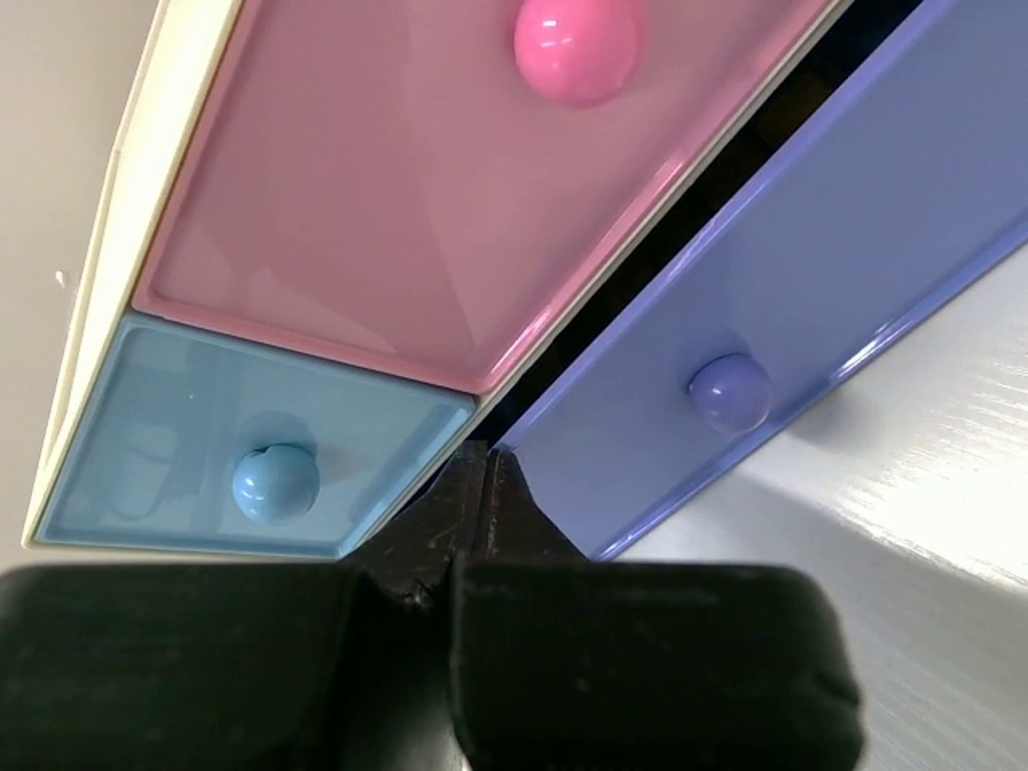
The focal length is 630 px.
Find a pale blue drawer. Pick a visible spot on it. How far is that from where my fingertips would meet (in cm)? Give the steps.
Where the fingertips would meet: pixel (488, 462), depth: about 14.9 cm
Pale blue drawer: pixel (241, 468), depth: about 14.2 cm
Forward = object depth - fingertip depth = 14.2 - 14.9 = -0.7 cm
Right of the fingertips: about -5.6 cm
Down from the fingertips: about 0.1 cm
Distance = sqrt(forward^2 + right^2 + down^2) = sqrt((-0.7)^2 + (-5.6)^2 + 0.1^2) = 5.6 cm
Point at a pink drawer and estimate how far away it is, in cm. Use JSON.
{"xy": [465, 193], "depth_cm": 11.2}
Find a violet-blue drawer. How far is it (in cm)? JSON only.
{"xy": [834, 273], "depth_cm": 13.8}
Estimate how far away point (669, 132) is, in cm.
11.3
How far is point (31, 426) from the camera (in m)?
0.254
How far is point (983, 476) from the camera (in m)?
0.141
